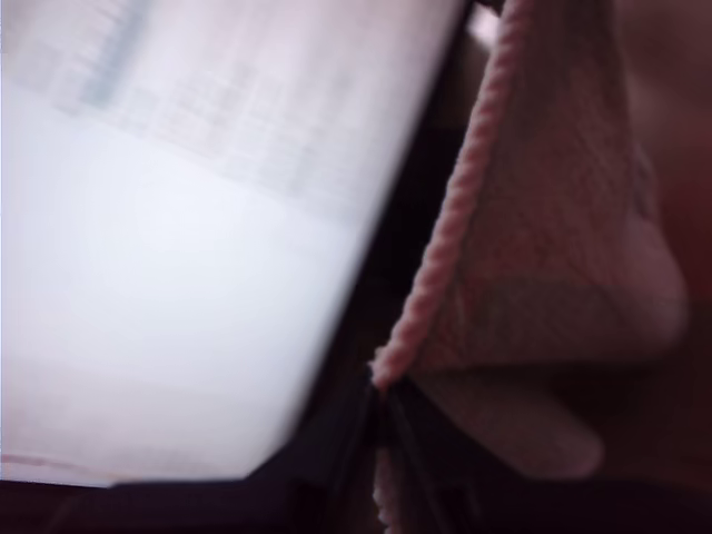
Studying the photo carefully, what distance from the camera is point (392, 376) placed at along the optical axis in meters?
0.119

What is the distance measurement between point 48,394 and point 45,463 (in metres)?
0.039

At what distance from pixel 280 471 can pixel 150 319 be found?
224mm

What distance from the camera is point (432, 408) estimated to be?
105mm

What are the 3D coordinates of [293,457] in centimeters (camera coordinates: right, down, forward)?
(-1.2, 3.2, 8.7)

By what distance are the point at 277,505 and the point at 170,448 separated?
27.8cm

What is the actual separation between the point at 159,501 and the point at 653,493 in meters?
0.054

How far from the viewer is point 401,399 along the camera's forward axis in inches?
4.29

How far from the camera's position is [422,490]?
3.22 inches

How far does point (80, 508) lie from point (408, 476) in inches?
2.26

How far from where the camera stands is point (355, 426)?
98 mm

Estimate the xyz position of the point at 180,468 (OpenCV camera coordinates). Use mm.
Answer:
(-110, 118, 304)

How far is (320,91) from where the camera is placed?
30.2 cm

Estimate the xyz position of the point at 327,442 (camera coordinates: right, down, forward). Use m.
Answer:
(-0.007, 0.031, 0.092)

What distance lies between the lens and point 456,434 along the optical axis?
0.093 metres

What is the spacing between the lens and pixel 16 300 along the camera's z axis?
0.246 m

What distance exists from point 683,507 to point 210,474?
0.307 metres

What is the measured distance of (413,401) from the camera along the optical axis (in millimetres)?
109
